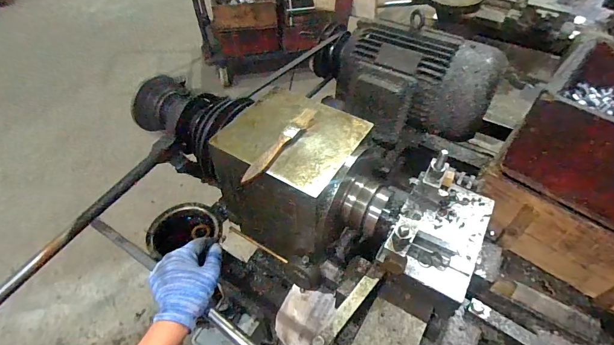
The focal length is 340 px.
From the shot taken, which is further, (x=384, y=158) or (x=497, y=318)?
(x=384, y=158)

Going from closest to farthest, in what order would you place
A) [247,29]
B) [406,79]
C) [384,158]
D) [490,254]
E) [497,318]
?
[497,318]
[490,254]
[406,79]
[384,158]
[247,29]

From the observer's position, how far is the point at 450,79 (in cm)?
62.8

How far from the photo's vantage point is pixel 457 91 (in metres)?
0.622

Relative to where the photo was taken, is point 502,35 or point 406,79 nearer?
point 406,79

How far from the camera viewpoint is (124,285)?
1.360 metres

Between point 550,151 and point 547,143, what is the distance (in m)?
0.013

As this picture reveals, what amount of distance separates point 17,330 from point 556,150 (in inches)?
63.37

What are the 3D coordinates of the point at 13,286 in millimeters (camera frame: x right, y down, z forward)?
(-363, 140, 426)

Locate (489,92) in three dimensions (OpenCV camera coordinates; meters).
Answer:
(0.330, -0.145, 0.620)

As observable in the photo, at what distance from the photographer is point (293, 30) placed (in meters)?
2.198

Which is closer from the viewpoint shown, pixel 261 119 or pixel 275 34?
pixel 261 119

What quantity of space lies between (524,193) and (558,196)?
0.156 ft

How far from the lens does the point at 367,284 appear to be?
451 mm

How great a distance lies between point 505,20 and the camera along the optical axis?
110.9cm

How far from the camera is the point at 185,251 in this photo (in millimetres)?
457

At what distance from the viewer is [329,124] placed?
19.35 inches

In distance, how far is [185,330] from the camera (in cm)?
41.2

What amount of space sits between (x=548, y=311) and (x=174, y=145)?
24.14 inches

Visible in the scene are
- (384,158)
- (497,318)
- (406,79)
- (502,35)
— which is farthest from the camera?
(502,35)

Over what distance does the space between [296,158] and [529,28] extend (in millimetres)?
1016

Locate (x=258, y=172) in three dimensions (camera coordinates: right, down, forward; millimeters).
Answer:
(-60, 0, 416)

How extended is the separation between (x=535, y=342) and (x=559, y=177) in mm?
246
